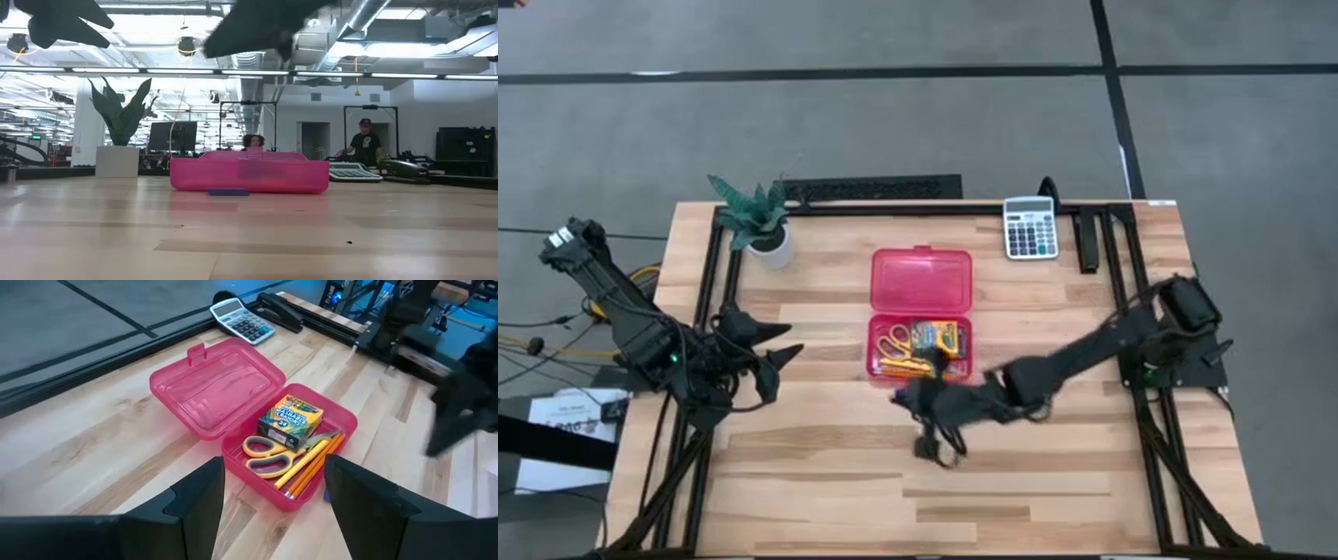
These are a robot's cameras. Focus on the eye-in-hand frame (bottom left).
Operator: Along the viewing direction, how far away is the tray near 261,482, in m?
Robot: 0.322
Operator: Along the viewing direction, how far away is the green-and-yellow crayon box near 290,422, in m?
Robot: 0.389
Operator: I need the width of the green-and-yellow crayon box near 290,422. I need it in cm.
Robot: 7.8
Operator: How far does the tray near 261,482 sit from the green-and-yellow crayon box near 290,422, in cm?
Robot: 11.3
